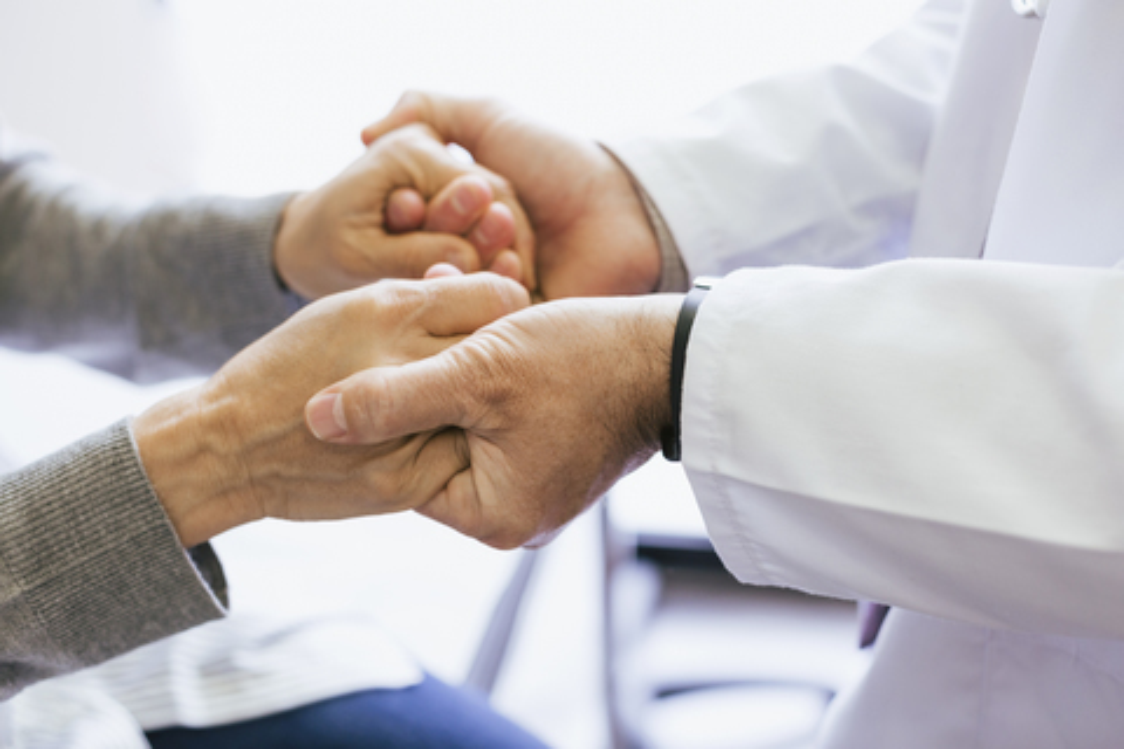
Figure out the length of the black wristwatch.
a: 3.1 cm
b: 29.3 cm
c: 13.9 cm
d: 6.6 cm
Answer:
d
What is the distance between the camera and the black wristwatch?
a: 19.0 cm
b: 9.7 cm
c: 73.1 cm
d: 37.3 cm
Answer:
d
